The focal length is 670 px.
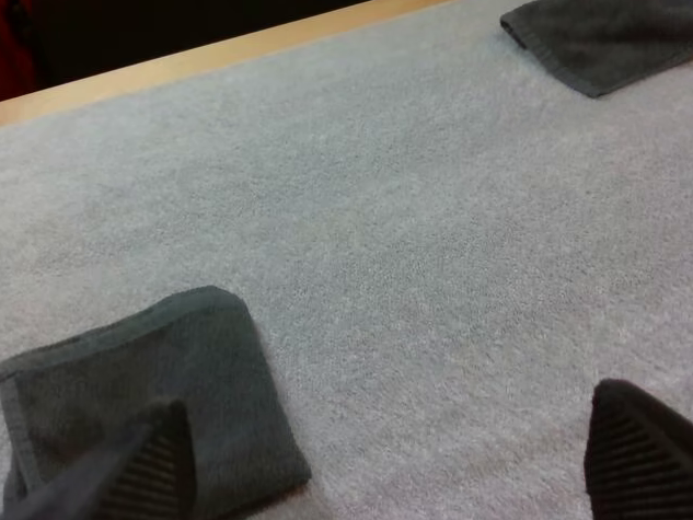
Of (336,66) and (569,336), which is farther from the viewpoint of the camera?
(336,66)

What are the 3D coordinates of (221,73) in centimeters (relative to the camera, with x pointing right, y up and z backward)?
(-11.3, 16.9, -61.5)

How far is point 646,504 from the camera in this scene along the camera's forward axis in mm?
82

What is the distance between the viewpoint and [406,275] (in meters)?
0.424

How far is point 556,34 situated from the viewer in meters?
0.566

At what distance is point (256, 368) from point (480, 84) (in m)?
0.322

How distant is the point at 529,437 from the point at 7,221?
1.334 feet

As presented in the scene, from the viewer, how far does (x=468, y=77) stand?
564 mm

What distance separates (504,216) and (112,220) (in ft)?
0.929

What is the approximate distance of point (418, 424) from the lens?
350 mm

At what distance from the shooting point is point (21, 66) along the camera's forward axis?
1.013 metres

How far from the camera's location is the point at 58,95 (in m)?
0.628

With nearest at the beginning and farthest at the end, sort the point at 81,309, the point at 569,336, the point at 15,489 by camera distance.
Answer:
the point at 15,489 → the point at 569,336 → the point at 81,309

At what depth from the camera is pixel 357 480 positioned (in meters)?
0.333

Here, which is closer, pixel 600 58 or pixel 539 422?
pixel 539 422

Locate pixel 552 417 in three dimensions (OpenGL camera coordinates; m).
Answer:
(0.106, -0.081, -0.342)

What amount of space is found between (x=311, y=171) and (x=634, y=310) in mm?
250
